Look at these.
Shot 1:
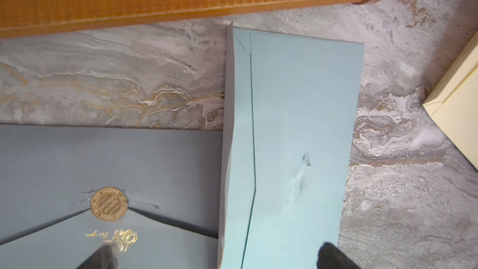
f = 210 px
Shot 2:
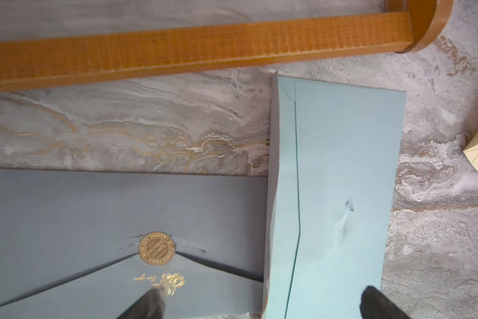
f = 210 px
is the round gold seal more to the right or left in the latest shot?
Left
